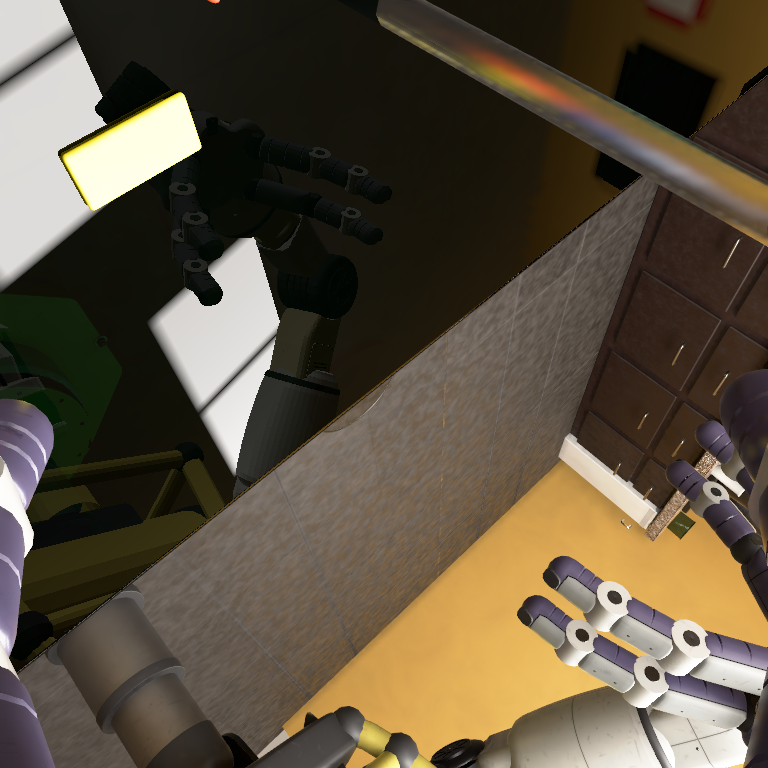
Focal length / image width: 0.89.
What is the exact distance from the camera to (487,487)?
14.375 ft

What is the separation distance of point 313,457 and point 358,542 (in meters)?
1.041

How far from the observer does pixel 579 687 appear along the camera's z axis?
4.588 meters

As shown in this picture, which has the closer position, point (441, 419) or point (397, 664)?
point (441, 419)

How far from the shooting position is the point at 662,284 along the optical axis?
3406mm

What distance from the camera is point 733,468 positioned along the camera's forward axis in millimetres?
609

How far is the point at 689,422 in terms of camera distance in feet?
12.774

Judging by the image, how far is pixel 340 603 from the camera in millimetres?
3733

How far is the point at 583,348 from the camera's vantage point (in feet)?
12.835

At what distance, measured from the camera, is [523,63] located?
0.311m

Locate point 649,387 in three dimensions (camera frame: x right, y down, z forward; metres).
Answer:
(1.527, 0.020, 3.977)

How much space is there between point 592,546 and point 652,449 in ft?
3.526

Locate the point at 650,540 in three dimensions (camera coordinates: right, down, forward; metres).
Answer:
(1.963, 1.153, 5.091)

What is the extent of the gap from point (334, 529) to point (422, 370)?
86.3 centimetres

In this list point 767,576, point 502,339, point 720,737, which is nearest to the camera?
point 767,576

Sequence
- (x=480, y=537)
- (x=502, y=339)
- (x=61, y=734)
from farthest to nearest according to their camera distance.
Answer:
(x=480, y=537), (x=502, y=339), (x=61, y=734)

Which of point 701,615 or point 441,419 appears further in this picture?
point 701,615

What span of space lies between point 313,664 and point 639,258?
2.943m

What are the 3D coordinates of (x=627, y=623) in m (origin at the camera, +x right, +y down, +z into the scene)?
(0.165, 0.162, 0.469)

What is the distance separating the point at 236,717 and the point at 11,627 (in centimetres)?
403.0

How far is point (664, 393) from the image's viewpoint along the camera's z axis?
3.906 m

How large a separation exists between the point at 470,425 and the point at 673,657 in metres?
2.920

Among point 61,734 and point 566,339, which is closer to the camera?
point 61,734
